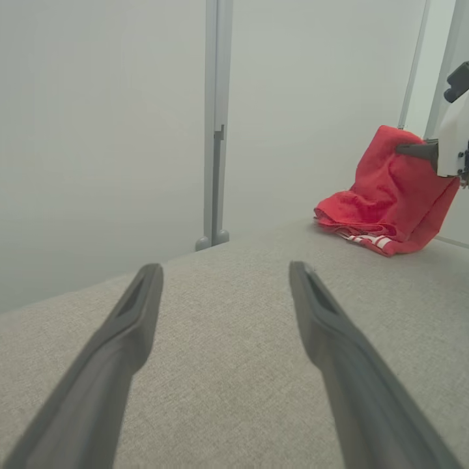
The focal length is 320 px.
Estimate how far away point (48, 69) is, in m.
0.467
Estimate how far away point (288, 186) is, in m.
0.940
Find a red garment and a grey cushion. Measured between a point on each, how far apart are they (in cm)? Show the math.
Red garment: at (387, 202), depth ≈ 45.8 cm
Grey cushion: at (465, 339), depth ≈ 26.8 cm
Difference in the image plane ≈ 14.6 cm
Depth difference = 45.8 - 26.8 = 19.0 cm
Straight-line distance = sqrt(difference in the image plane^2 + depth difference^2) = sqrt(14.6^2 + 19.0^2) = 24.0 cm
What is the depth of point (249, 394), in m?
0.200
